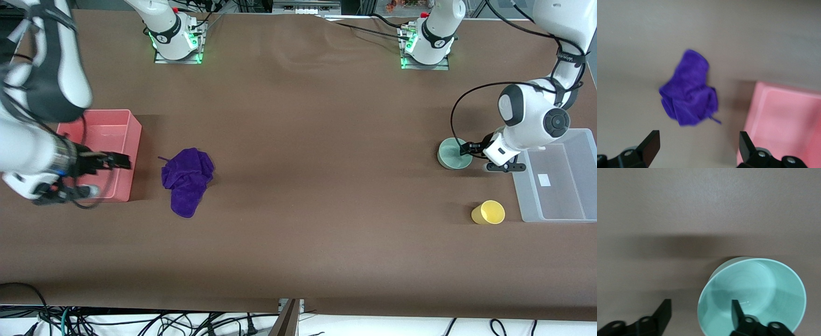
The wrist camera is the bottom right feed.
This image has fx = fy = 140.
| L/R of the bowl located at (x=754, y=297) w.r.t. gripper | Right. |
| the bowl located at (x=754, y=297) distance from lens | 8 inches. |
